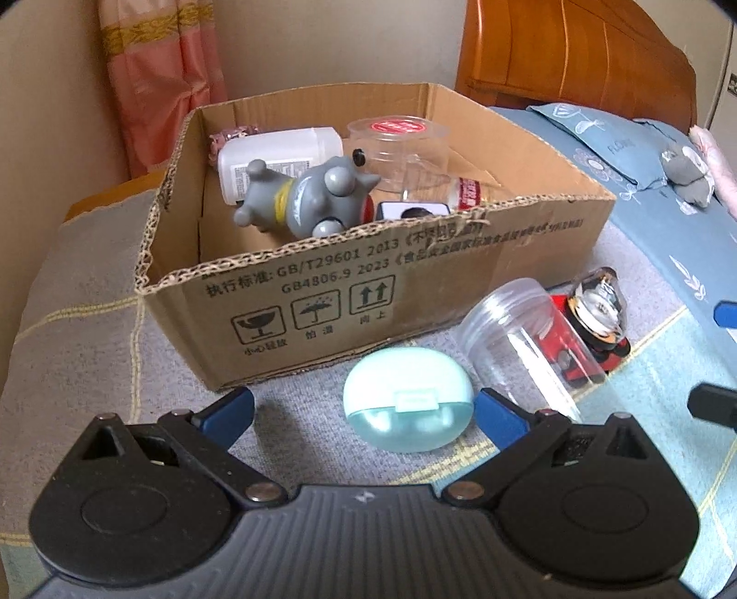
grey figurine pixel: column 309, row 201
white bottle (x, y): column 277, row 157
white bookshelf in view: no
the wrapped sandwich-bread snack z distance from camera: not in the image
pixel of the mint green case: column 409, row 400
